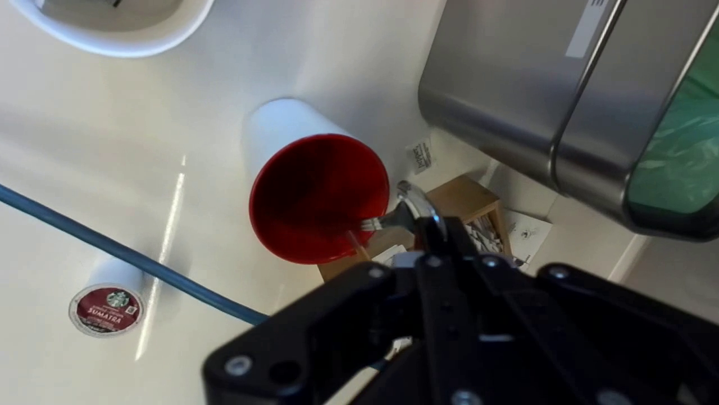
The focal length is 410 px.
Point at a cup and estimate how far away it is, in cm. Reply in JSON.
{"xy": [315, 170], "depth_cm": 31.0}
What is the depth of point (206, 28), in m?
0.293
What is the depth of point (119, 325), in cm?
31.4
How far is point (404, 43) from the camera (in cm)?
34.6
